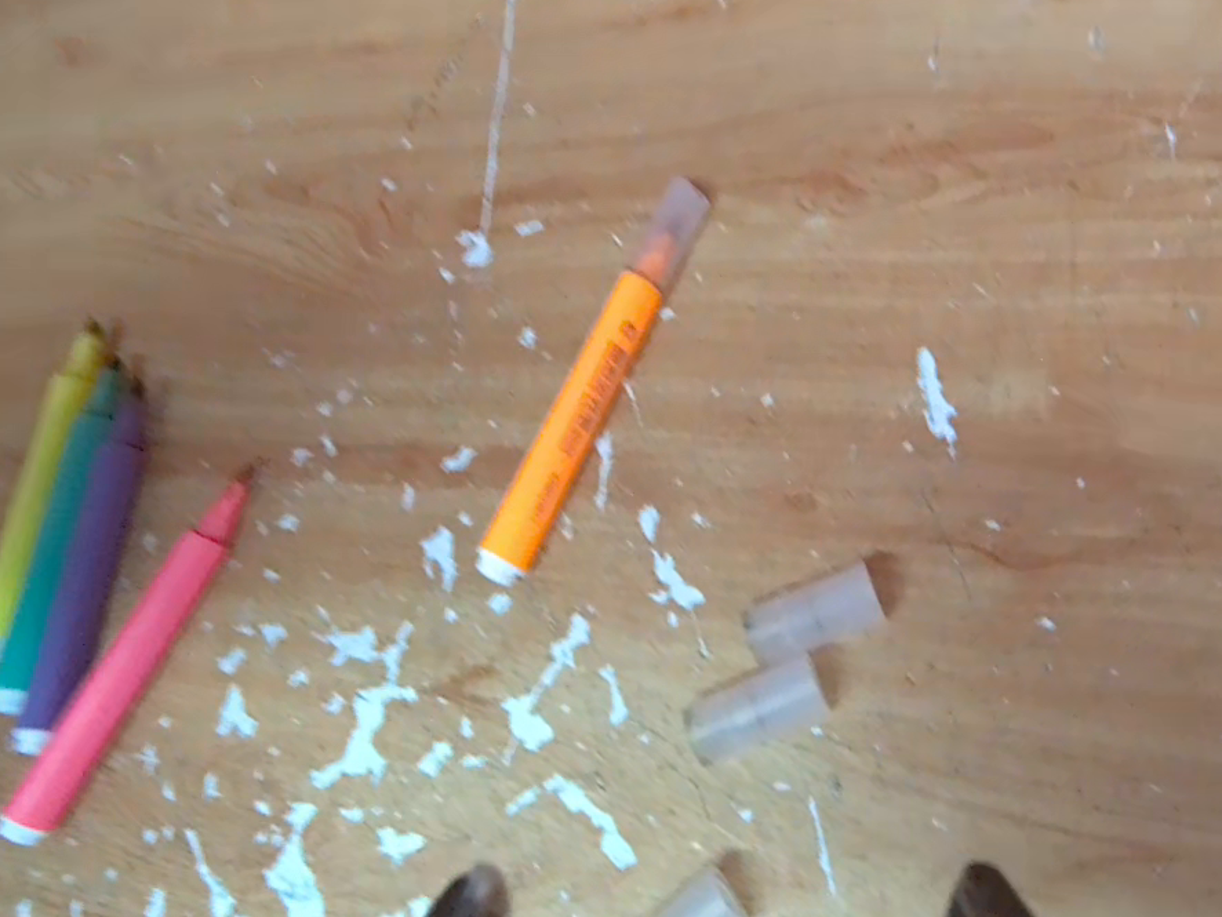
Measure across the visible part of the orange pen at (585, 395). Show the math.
Physical size ≈ 13.5 cm
Edge pixels: (492, 581), (692, 185)
Apparent size = √((692 - 492)² + (581 - 185)²) = 444 px
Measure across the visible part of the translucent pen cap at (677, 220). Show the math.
Physical size ≈ 3.4 cm
Edge pixels: (648, 280), (695, 186)
Apparent size = √((695 - 648)² + (280 - 186)²) = 105 px
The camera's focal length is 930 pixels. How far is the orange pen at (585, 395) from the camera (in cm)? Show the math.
Depth = focal length × physical size / apparent size = 930 × 13.5 / 444 = 28.3 cm
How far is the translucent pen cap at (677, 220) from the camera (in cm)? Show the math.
Depth = focal length × physical size / apparent size = 930 × 3.4 / 105 = 30.1 cm
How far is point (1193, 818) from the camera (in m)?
0.211
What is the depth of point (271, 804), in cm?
27.7
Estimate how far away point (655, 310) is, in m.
0.301
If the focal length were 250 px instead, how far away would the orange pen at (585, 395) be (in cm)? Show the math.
Depth = focal length × physical size / apparent size = 250 × 13.5 / 444 = 7.6 cm
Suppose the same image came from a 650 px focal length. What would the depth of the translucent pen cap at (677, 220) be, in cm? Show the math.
Depth = focal length × physical size / apparent size = 650 × 3.4 / 105 = 21.0 cm
